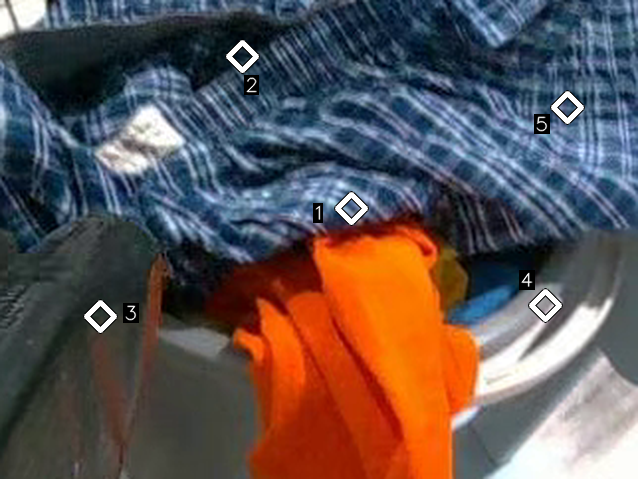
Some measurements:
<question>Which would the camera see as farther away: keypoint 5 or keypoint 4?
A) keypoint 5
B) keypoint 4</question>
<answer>A</answer>
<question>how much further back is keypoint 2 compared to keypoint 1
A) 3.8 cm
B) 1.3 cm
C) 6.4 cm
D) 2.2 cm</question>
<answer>C</answer>
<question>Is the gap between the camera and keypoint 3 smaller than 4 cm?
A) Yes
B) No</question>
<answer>B</answer>
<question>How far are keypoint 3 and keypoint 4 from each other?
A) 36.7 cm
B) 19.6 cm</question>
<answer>A</answer>
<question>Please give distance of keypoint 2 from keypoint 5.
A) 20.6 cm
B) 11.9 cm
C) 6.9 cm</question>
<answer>A</answer>
